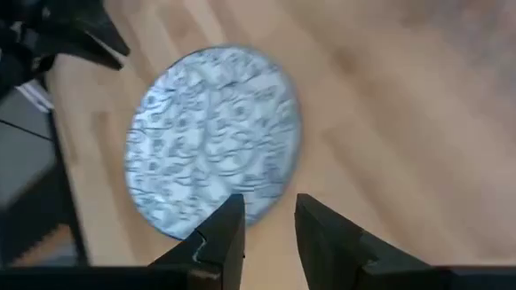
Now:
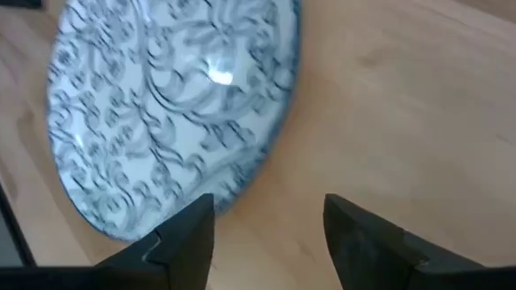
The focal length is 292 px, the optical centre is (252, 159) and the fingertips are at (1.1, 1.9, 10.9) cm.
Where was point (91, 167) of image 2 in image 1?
[148, 178]
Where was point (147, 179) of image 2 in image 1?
[185, 200]
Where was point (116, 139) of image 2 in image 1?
[170, 168]
